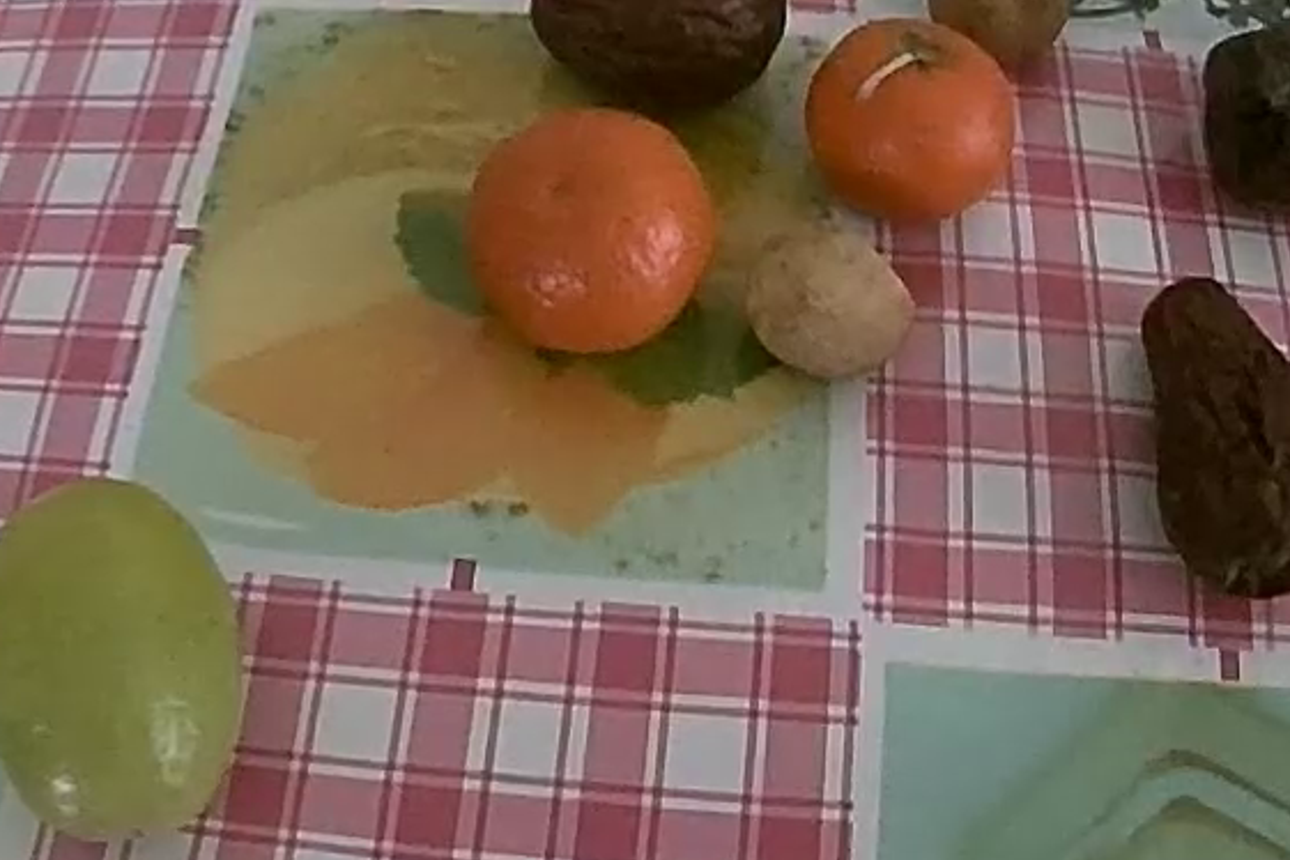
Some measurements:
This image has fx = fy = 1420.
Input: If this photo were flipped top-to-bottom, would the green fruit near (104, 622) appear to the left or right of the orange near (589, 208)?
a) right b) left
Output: b
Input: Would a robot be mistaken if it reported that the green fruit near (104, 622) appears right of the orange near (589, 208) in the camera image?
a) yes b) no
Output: a
